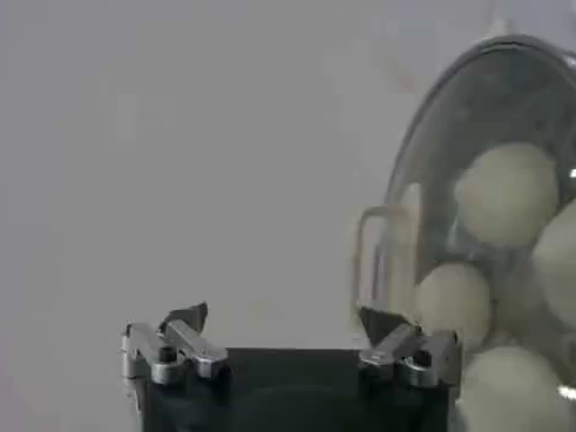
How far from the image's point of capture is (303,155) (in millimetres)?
601

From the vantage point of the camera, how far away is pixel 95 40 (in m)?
0.57

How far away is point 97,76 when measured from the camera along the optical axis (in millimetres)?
570

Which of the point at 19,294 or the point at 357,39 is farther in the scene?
the point at 357,39

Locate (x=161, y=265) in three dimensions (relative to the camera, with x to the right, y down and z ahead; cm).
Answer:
(-19.1, 7.5, 57.1)

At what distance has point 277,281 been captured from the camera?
1.952 ft

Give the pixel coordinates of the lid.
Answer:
[444,153]

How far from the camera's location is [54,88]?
0.56 metres

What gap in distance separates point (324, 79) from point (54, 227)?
468 millimetres

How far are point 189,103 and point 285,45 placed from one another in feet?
0.58

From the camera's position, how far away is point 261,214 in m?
0.59

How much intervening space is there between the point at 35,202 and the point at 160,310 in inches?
9.64

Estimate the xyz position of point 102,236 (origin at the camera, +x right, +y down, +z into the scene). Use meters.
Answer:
(-0.277, 0.031, 0.561)

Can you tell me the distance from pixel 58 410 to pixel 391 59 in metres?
0.73

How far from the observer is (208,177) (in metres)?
0.58

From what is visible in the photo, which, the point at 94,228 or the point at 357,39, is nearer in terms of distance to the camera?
the point at 94,228

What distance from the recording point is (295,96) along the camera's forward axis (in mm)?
603
